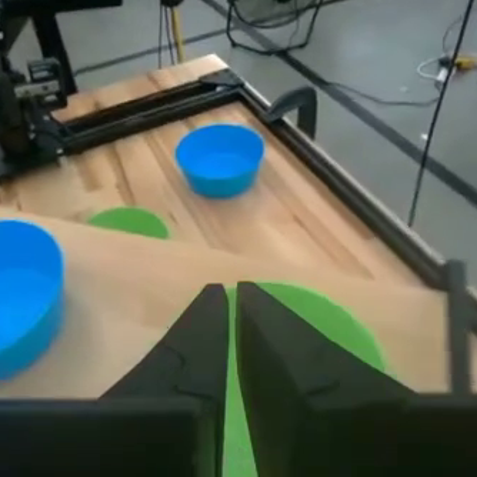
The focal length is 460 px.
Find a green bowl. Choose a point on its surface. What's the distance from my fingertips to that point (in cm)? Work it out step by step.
Where the fingertips would meet: pixel (232, 301), depth ≈ 10.9 cm
Green bowl: pixel (132, 220), depth ≈ 55.0 cm
Forward = object depth − fingertip depth = 55.0 − 10.9 = 44.1 cm
Right of the fingertips ≈ -7.6 cm
Down from the fingertips ≈ -2.1 cm
Straight-line distance = √(forward² + right² + down²) = √(44.1² + (-7.6)² + (-2.1)²) = 44.8 cm
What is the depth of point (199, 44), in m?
2.926
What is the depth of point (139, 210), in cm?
55.2
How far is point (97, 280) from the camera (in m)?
0.359
